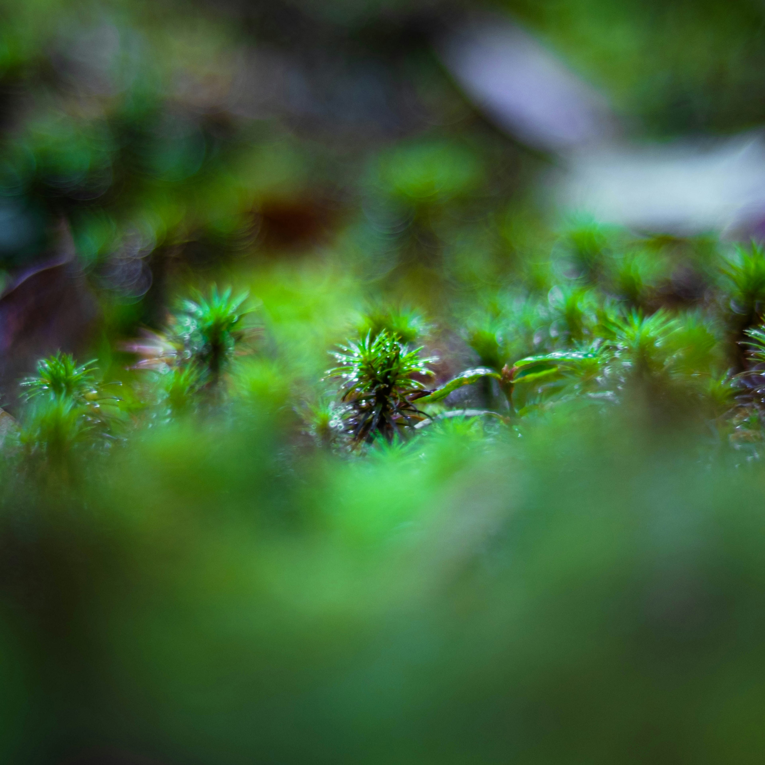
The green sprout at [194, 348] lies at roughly 0.111 m from the camera.
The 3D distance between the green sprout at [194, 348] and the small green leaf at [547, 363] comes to 0.050 m.
